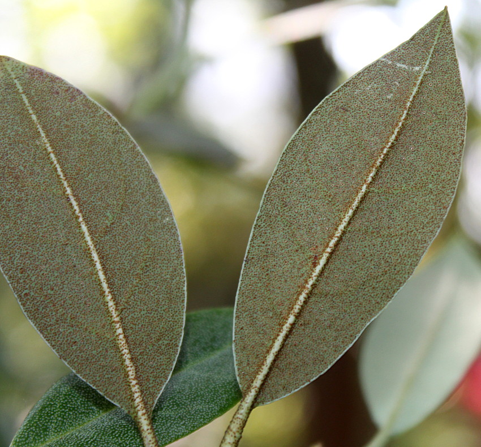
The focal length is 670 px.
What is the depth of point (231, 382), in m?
0.12
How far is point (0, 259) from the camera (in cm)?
9.6
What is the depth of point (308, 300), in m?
0.10
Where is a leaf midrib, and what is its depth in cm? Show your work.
Pixel: (331, 243)
Opposite edges: (240, 410), (444, 11)
Apparent size = √((444 - 240)² + (410 - 11)²) = 448 px
Real size ≈ 6.7 cm
Depth = focal length × real size / apparent size = 670 × 6.7 / 448 = 10.0 cm
